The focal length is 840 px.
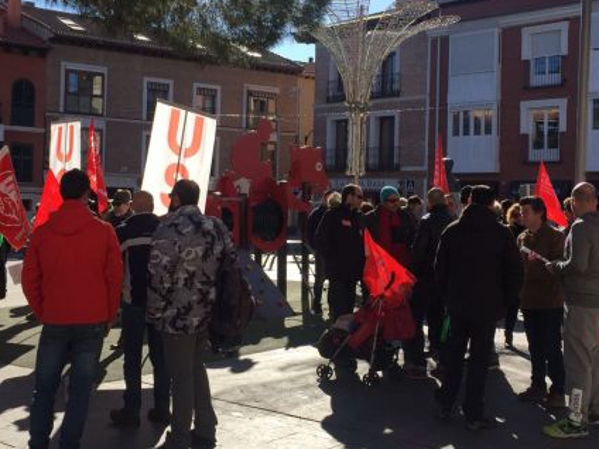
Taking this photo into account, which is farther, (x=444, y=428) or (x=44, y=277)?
(x=444, y=428)

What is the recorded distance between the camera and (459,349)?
6520 millimetres

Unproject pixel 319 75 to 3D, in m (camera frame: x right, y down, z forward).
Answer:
(1.09, -7.97, 44.59)

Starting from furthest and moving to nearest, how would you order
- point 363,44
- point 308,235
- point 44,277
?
point 363,44 > point 308,235 > point 44,277

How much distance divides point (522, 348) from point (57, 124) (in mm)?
6800

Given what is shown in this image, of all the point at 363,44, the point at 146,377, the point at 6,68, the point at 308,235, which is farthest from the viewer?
the point at 6,68

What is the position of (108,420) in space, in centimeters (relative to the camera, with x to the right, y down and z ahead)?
(-146, 149, 648)

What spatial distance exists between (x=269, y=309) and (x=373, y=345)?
3.63 metres

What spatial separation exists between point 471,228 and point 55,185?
4512mm

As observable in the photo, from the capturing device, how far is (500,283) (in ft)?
21.2

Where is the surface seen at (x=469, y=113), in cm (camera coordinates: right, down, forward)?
(779, -508, 3835)

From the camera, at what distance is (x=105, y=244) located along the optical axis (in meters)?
5.20

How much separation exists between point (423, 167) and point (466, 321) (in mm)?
34255

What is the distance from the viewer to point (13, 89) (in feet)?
133

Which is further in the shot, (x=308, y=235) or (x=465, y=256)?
(x=308, y=235)

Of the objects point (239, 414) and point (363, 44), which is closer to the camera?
point (239, 414)

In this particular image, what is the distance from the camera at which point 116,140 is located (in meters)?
43.5

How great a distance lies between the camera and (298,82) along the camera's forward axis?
167 ft

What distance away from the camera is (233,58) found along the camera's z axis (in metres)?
7.66

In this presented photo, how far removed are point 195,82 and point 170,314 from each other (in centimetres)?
4174

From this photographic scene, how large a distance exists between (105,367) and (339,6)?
44.1ft

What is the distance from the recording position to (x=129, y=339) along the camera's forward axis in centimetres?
644

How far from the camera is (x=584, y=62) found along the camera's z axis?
11.7 metres
